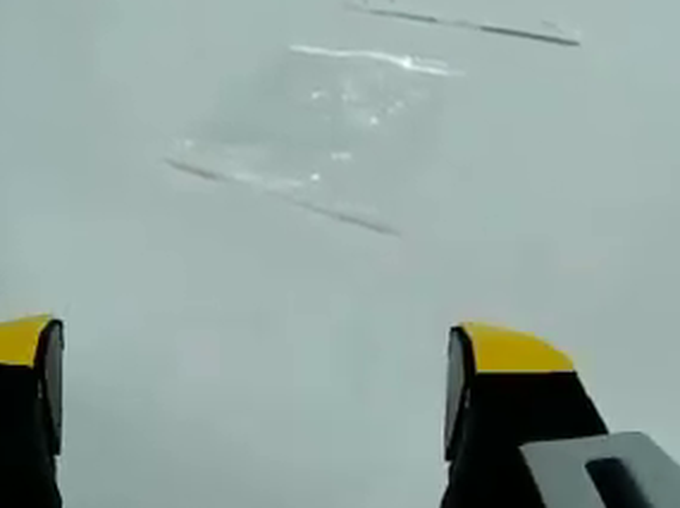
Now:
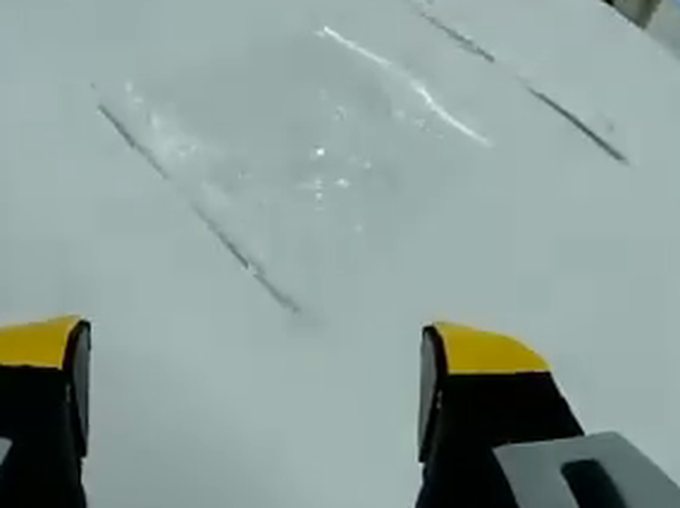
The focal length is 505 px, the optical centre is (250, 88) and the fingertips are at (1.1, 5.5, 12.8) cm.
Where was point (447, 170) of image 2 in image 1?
[441, 107]
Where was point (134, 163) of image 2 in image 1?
[214, 184]
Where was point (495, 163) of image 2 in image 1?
[477, 89]
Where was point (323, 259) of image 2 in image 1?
[380, 192]
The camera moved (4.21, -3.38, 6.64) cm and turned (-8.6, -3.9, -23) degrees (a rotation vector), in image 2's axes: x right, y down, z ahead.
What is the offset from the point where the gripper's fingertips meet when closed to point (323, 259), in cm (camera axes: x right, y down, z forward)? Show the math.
Same point in image 1: (380, 192)
Lens distortion: small
Without the rotation = (380, 192) rotated by (8.6, 3.9, 23) degrees = (376, 166)
Shift in y = 166 - 259 = -93 px
Pixels from centre = 166 - 88 = 78 px
Depth = (focal length * move down - pixels from centre * move ahead) / shift = (505 * (-3.38) - 78 * 6.64) / (-93) = (-1706.9 - 517.92) / (-93) = -2224.82 / (-93) = 23.9 cm
Right of the camera: about 3.6 cm
Down from the camera: about 8.6 cm
From the fingertips = (right, down, depth) - fingertips = (3.6, 8.6, 23.9) - (1.1, 5.5, 12.8) = (2.5, 3.1, 11.1) cm
Would the fingertips close on that exact spot? no
